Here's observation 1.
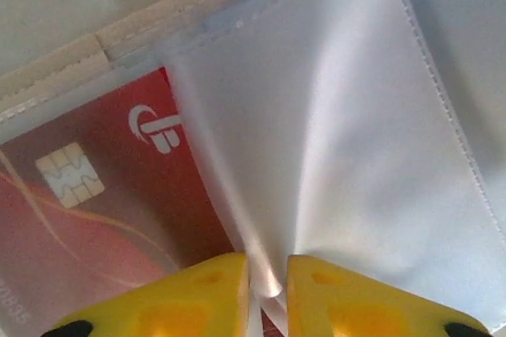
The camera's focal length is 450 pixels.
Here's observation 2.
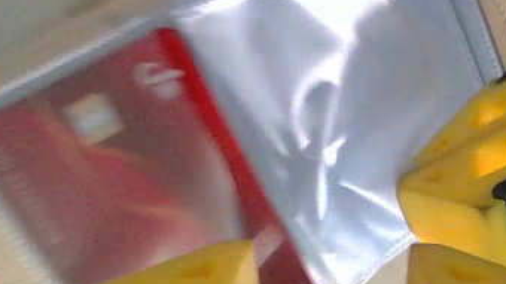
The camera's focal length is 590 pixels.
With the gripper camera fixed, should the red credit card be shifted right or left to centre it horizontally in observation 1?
right

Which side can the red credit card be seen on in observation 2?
left

